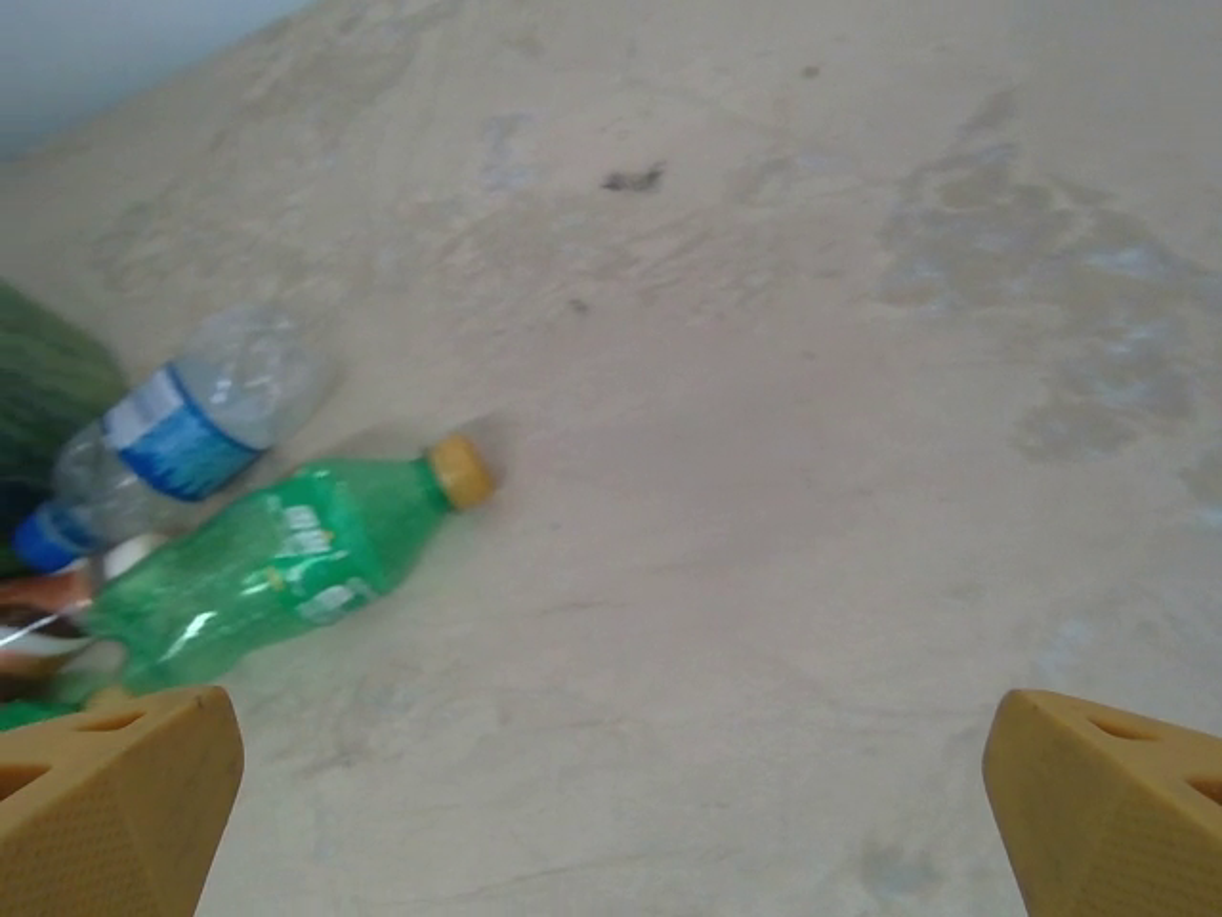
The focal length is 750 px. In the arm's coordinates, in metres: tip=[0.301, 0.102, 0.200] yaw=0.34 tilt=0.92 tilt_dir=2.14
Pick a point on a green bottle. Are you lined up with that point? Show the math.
Green bottle: at (308, 549)
Spot straight below the gripper: (774, 767)
Error right in the image ≈ -0.160 m
Error up in the image ≈ 0.075 m
Image right, in the arm's axes = (cos(yaw), sin(yaw)) = (cos(0.34), sin(0.34)) = (0.943, 0.333)
Image up, in the arm's axes = (-sin(yaw), cos(yaw)) = (-0.333, 0.943)
Move = error right × image right + error up × image up = -0.160 × (0.943, 0.333) + 0.075 × (-0.333, 0.943) = (-0.176, 0.017) m
Target = tip + move = (0.301, 0.102) + (-0.176, 0.017) = (0.125, 0.119) m
Distance to move = √((-0.176)² + 0.017²) = 0.177 m
Lined up (within 0.02 m)? 0.177 ≥ 0.02, so no
